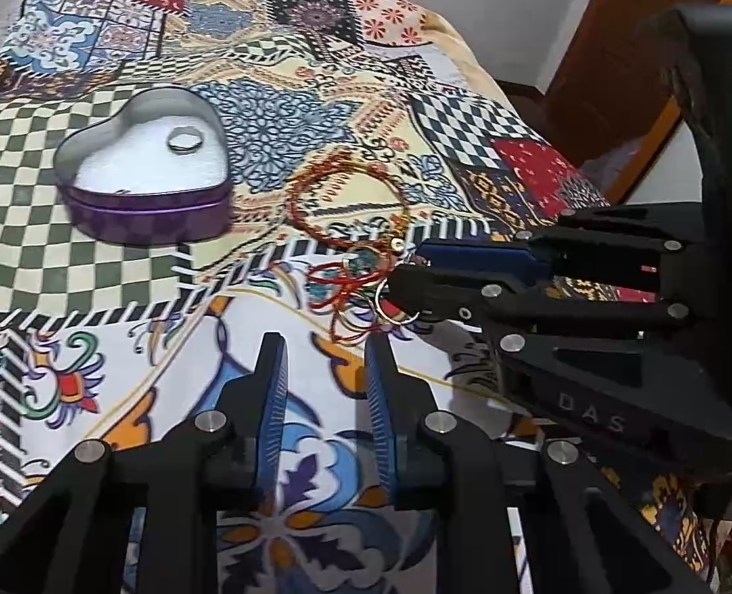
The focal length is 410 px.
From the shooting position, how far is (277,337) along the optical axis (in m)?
0.12

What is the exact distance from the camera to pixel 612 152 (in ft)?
4.68

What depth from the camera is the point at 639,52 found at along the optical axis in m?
1.26

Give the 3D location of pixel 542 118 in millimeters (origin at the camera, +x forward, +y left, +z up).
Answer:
(1875, -975, 921)

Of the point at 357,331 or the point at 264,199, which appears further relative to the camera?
the point at 264,199

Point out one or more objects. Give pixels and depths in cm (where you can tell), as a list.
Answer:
- purple heart-shaped tin [150, 215]: 16.8 cm
- silver ring [186, 141]
- red-and-gold braided bracelet [347, 199]

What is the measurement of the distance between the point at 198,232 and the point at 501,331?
0.486ft

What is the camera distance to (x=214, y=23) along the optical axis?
1.489 ft

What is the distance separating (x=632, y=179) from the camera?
1.03 metres

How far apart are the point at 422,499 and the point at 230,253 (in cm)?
14.7

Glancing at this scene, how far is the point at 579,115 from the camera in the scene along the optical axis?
65.98 inches

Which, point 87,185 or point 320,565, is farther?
point 87,185

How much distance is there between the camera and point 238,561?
8.8cm

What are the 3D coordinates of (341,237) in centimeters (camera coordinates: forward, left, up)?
(18.0, 1.1, 2.6)

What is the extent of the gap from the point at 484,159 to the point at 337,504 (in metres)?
0.28

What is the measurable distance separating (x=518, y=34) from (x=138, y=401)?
2163 mm

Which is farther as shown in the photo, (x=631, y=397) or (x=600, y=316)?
(x=600, y=316)

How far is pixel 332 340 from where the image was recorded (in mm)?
148
